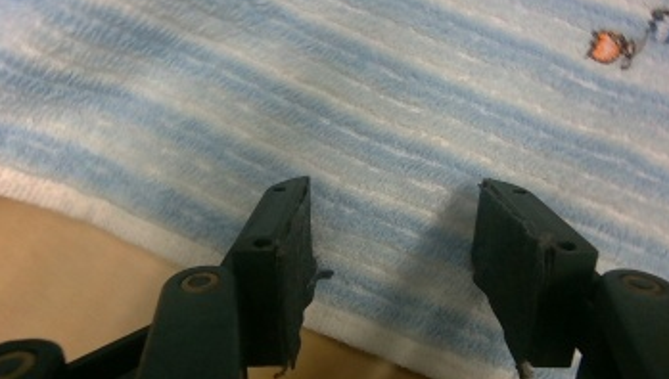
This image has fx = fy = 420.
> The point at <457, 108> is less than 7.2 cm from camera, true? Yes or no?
no
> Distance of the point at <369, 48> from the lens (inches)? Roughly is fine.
about 5 in
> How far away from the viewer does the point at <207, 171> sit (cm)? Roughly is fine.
about 12 cm
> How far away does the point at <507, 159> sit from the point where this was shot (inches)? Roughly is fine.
about 4 in
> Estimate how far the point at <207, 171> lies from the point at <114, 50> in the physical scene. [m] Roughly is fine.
about 0.04 m
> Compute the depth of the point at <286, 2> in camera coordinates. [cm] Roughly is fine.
about 12 cm
